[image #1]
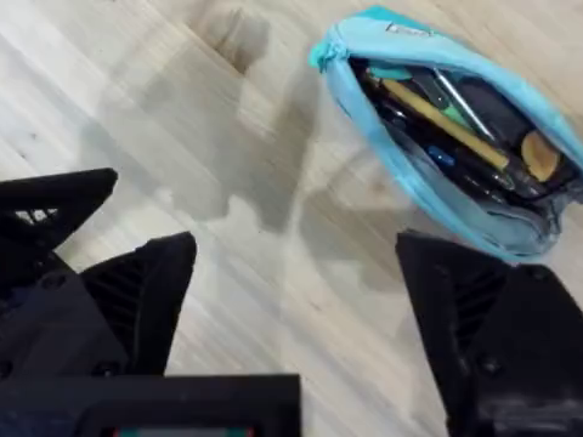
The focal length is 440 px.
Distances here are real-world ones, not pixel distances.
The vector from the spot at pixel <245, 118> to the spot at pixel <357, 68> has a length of 11.9 cm.
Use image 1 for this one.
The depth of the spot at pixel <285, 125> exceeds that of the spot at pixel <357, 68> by 5.9 cm.
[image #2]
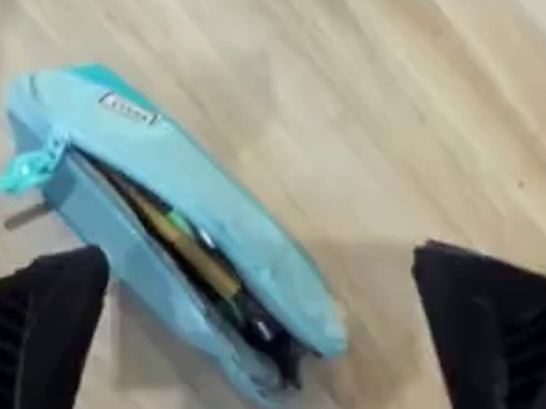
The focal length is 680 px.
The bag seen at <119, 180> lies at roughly 34.2 cm from the camera.
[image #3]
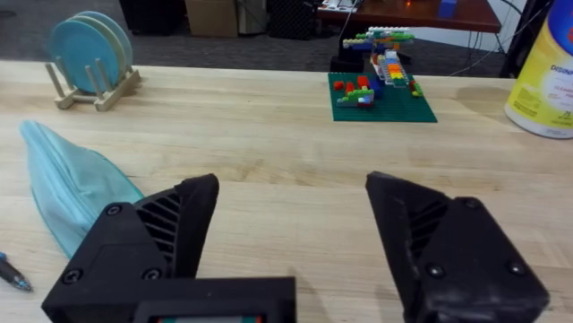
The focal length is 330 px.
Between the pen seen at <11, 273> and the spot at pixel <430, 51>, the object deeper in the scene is the spot at pixel <430, 51>.
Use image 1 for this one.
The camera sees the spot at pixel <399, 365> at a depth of 41.8 cm.
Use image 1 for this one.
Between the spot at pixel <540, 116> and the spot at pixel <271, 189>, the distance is 23.1 cm.
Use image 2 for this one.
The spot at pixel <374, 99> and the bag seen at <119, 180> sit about 19.2 cm from each other.
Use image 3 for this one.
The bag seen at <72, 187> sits 27.2 cm from the camera.
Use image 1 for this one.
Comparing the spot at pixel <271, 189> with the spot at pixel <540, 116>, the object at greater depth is the spot at pixel <271, 189>.
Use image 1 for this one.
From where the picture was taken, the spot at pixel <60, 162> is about 47.8 cm away.
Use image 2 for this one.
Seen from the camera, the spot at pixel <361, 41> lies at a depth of 45.5 cm.
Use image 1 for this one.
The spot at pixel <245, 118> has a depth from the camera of 41.7 cm.
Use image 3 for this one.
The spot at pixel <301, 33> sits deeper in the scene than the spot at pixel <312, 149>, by 263.2 cm.
